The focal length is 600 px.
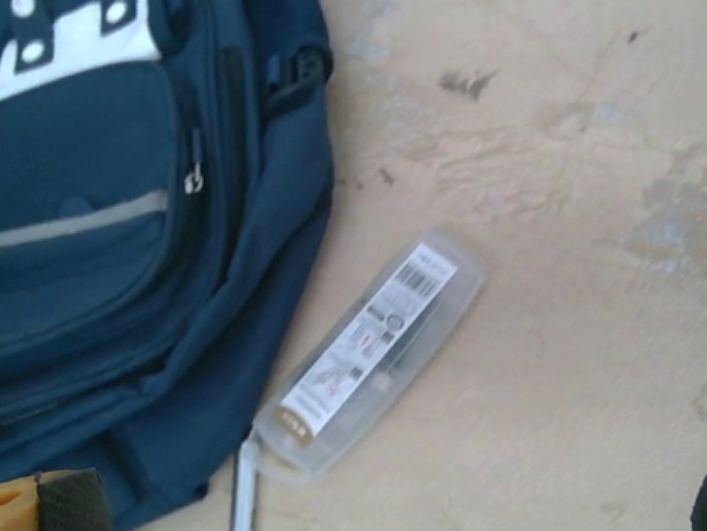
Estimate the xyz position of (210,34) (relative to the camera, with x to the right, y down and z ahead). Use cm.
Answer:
(-8.0, -13.0, 34.7)

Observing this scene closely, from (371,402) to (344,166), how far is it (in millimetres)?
143

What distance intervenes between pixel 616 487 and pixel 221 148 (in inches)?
9.58

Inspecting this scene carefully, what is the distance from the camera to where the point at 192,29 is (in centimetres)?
35.2

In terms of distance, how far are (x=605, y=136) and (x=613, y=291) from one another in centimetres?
8.9

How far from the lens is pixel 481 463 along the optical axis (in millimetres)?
262

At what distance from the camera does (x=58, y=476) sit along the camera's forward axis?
0.289 ft

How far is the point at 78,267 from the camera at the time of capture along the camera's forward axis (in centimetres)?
26.8

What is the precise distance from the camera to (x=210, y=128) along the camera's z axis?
0.314 m

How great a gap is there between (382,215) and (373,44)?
12.5 cm

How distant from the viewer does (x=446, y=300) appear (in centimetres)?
28.7

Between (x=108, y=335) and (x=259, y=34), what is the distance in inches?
7.85

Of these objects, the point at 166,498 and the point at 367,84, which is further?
the point at 367,84

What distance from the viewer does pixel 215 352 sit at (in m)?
0.282

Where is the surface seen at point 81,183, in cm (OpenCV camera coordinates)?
(-12.9, -3.9, 29.4)

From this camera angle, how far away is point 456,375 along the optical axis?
0.925 feet

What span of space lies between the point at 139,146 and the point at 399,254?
13.9cm

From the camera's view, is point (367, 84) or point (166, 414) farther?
point (367, 84)

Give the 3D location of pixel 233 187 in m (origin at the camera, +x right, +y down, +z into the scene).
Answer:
(-0.059, -0.038, 0.302)

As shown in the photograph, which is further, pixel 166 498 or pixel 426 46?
pixel 426 46

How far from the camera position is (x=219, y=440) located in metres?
0.276
